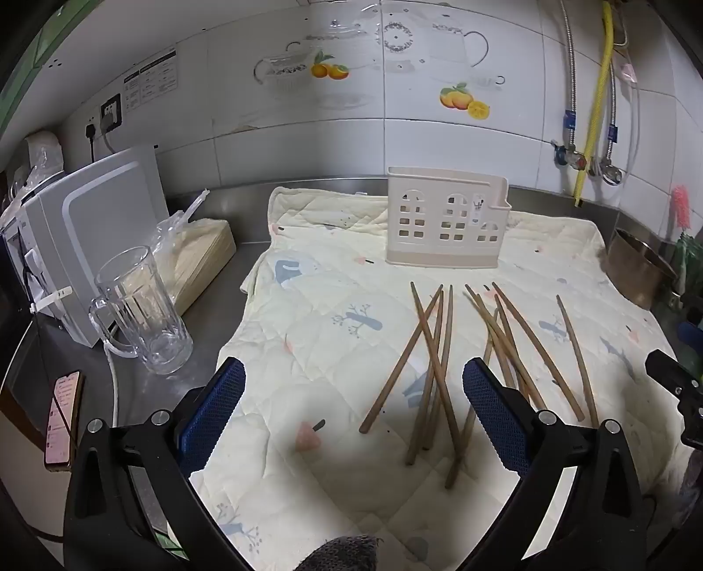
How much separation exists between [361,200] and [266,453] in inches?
15.79

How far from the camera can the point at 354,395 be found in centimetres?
23.7

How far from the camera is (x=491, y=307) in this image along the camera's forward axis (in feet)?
1.080

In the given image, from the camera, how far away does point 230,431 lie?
0.650ft

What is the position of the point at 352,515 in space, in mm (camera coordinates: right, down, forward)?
(-2, 168, 143)

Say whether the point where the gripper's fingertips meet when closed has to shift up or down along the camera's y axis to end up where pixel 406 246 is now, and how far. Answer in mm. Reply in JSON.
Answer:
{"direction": "up", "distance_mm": 92}

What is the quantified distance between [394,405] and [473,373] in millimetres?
147

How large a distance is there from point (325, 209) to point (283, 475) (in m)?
0.406

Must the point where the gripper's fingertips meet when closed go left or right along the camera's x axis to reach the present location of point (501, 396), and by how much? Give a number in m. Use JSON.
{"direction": "right", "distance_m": 0.050}

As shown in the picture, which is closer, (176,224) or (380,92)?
(176,224)

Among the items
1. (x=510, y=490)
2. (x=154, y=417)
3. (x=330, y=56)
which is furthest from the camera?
(x=330, y=56)

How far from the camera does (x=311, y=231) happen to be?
18.91 inches

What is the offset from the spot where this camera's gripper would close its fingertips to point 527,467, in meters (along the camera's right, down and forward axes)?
(0.049, 0.017, -0.080)

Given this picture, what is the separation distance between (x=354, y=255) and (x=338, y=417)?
0.279 metres

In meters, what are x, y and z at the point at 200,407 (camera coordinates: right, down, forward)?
(-0.049, 0.039, 0.070)

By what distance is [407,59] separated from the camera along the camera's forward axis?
0.344 m

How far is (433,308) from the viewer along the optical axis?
335 mm

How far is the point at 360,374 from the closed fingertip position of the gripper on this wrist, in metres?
0.137

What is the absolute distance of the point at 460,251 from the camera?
0.396 m

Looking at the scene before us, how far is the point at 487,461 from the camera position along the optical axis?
0.169 meters

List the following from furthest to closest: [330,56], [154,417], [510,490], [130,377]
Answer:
1. [330,56]
2. [130,377]
3. [510,490]
4. [154,417]

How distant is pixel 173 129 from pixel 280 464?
61.6 cm

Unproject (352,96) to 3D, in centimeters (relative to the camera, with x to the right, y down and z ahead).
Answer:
(-0.4, -32.7, 39.1)

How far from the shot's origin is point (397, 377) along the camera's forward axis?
0.253 metres

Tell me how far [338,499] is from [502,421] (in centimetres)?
15.5

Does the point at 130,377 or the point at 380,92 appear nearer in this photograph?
the point at 130,377

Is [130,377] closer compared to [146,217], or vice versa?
[130,377]
